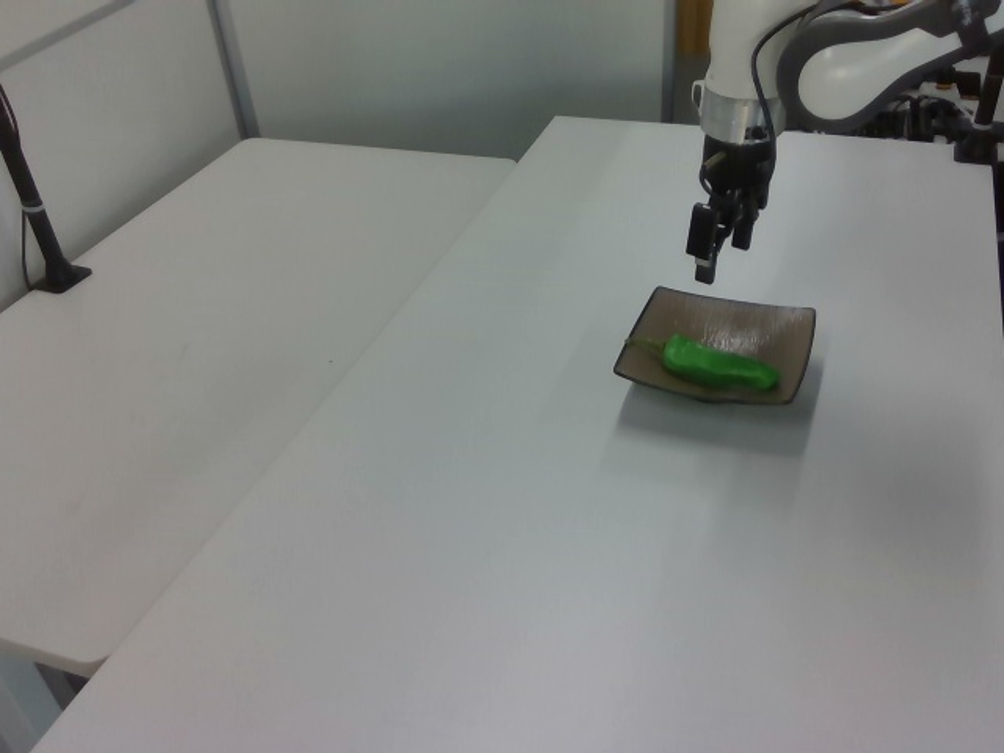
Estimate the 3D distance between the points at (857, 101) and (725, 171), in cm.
19.5
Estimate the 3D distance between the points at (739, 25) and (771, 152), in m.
0.15
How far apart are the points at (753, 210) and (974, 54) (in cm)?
32.2
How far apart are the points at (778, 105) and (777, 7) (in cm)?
10.3
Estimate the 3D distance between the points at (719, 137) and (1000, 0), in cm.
28.7
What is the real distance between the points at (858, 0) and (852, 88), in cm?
11.4
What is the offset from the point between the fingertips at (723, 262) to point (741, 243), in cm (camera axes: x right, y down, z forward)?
2.6, -2.5, 2.3
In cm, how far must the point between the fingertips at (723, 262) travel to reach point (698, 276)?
5.8
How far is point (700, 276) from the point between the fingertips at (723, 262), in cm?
5.8
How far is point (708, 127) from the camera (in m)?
1.01
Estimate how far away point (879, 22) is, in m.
0.83
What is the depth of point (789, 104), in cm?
88.0
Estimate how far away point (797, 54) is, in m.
0.85
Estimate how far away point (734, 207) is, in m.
1.06
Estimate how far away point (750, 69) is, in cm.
94.7
